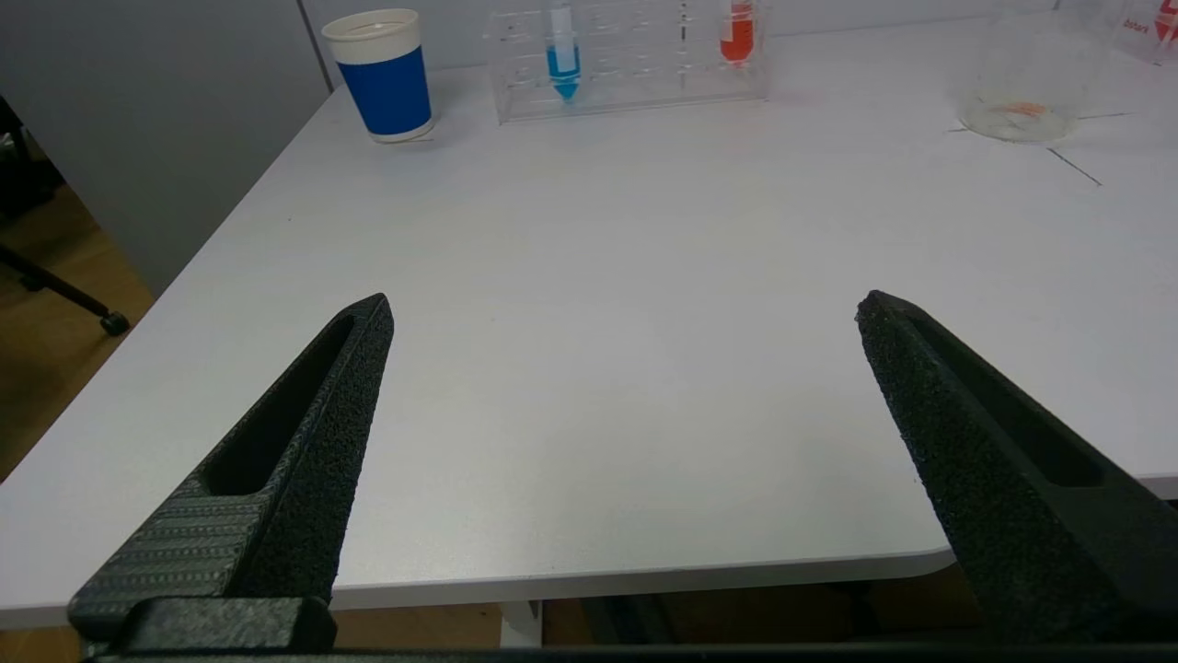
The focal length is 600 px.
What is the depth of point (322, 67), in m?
0.70
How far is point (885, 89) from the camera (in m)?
0.52
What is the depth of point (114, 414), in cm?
30.4
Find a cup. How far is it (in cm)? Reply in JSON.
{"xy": [374, 38], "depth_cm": 46.3}
